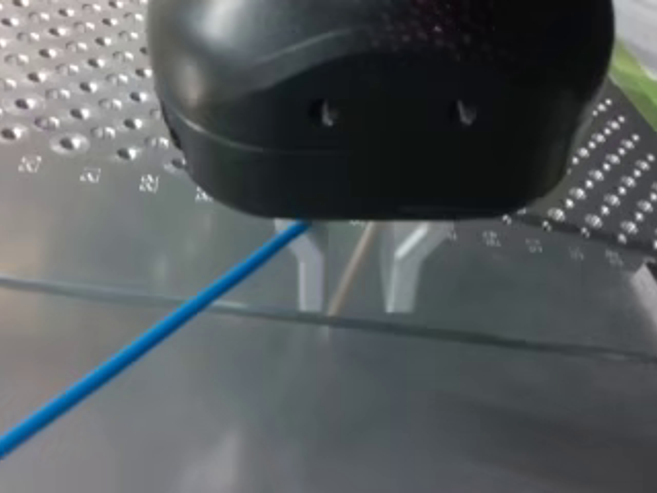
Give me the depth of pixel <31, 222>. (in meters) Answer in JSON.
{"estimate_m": 0.196}
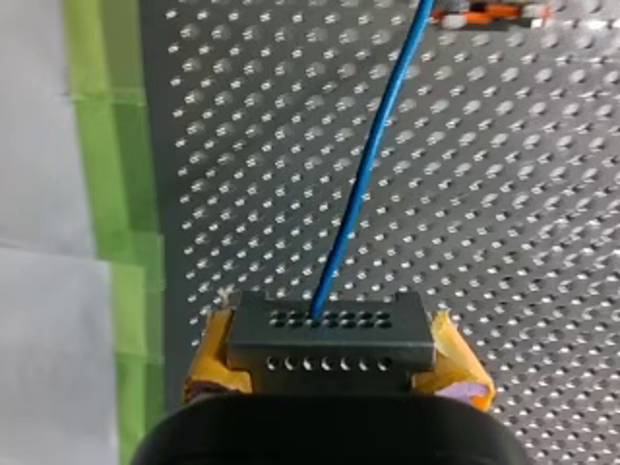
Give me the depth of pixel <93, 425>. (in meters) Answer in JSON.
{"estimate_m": 0.513}
